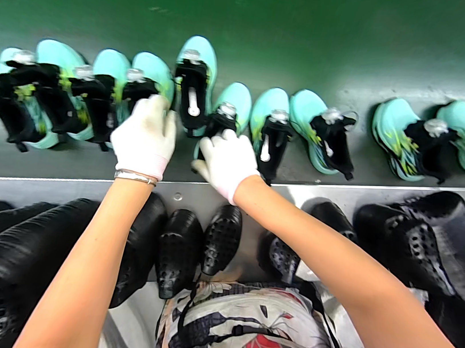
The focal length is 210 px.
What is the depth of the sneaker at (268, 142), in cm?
41.7
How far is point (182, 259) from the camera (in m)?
0.381
